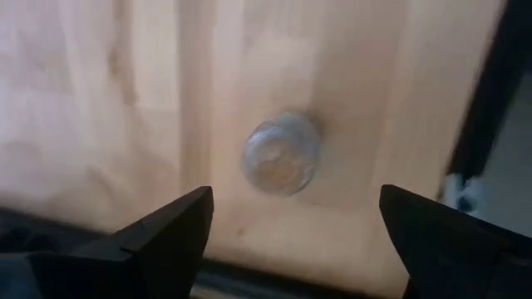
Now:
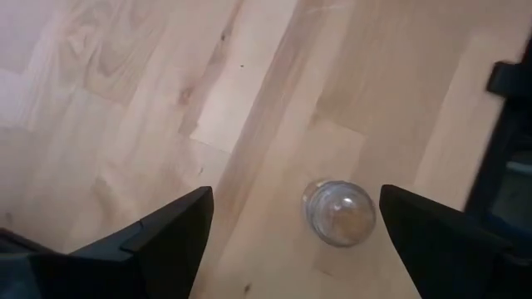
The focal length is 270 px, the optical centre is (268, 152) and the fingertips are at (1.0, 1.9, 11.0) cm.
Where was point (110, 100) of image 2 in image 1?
[58, 91]
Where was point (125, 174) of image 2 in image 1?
[104, 155]
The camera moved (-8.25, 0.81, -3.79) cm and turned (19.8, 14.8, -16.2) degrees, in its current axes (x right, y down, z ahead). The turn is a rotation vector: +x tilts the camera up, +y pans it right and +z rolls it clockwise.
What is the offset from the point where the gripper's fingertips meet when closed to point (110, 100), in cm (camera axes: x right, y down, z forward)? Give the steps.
Match in image 1: (58, 91)
Lens distortion: small
Corrected for the turn = (58, 91) rotated by (-19.8, -14.8, 16.2) degrees = (-44, 103)
Shift in x = -44 − 110 = -154 px
Pixels from centre = -44 − 268 = -312 px
Depth = (focal length × move right − pixels from centre × move ahead) / shift = (270 × (-8.25) − (-312) × (-3.79)) / (-154) = (-2227.5 − 1182.48) / (-154) = -3409.98 / (-154) = 22.1 cm
Right of the camera = (x − centre x) × depth / focal length = (110 − 268) × 22.1 / 270 = -12.9 cm
Down from the camera = (y − centre y) × depth / focal length = (100 − 152) × 22.1 / 270 = -4.3 cm
From the fingertips = (right, down, depth) − fingertips = (-12.9, -4.3, 22.1) − (1.0, 1.9, 11.0) = (-13.9, -6.2, 11.1) cm
Between the fingers? no
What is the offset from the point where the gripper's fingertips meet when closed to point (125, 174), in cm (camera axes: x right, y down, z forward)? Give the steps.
Match in image 1: (104, 155)
Lens distortion: small
Corrected for the turn = (104, 155) rotated by (-19.8, -14.8, 16.2) degrees = (-29, 191)
Shift in x = -29 − 125 = -154 px
Pixels from centre = -29 − 268 = -297 px
Depth = (focal length × move right − pixels from centre × move ahead) / shift = (270 × (-8.25) − (-297) × (-3.79)) / (-154) = (-2227.5 − 1125.63) / (-154) = -3353.13 / (-154) = 21.8 cm
Right of the camera = (x − centre x) × depth / focal length = (125 − 268) × 21.8 / 270 = -11.5 cm
Down from the camera = (y − centre y) × depth / focal length = (174 − 152) × 21.8 / 270 = 1.8 cm
From the fingertips = (right, down, depth) − fingertips = (-11.5, 1.8, 21.8) − (1.0, 1.9, 11.0) = (-12.5, -0.1, 10.8) cm
Between the fingers? no
